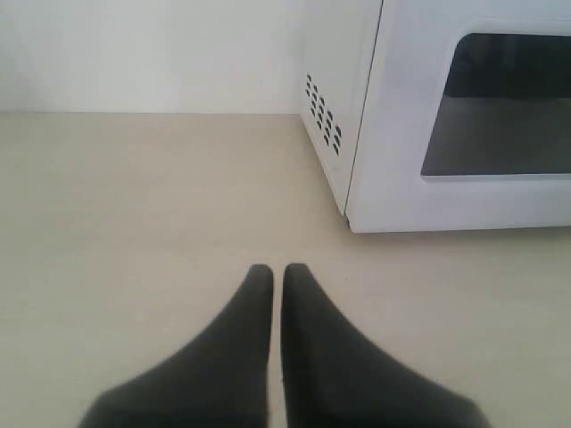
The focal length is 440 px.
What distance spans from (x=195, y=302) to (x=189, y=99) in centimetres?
35.9

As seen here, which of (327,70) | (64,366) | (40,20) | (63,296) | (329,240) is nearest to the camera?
(64,366)

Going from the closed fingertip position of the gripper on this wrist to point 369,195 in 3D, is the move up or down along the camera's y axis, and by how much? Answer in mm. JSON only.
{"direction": "up", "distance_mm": 31}

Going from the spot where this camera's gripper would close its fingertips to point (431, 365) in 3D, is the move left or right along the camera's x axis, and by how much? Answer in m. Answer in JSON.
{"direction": "right", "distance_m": 0.096}

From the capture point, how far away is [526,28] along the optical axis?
0.30 m

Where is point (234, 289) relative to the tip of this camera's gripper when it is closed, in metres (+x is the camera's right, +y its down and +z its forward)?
(-0.040, 0.042, 0.223)

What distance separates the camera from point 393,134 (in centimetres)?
33.1

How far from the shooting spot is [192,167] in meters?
0.51

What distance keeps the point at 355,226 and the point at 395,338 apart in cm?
10.3

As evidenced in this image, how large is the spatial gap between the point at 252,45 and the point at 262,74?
0.133 ft

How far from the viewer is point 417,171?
1.178ft

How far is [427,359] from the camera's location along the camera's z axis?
296 mm

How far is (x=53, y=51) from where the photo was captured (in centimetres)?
55.7

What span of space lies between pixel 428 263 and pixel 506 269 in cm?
6.4

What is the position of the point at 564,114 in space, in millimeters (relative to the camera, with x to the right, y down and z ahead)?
(237, -67, 376)

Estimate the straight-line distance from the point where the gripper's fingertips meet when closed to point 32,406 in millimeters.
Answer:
230

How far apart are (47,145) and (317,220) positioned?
354 millimetres

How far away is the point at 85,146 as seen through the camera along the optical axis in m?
0.54

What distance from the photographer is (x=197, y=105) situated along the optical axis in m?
0.62

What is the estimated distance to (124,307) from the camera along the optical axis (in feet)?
1.08

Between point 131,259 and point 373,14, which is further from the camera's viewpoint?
point 131,259

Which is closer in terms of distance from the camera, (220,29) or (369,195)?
(369,195)

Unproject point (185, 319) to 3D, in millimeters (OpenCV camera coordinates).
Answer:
(-71, 91, 319)

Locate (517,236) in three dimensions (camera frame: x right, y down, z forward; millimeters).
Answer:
(218, 40, 415)

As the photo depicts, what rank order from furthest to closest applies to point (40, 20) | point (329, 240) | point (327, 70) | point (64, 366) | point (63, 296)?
point (40, 20), point (327, 70), point (329, 240), point (63, 296), point (64, 366)

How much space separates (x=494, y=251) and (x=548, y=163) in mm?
93
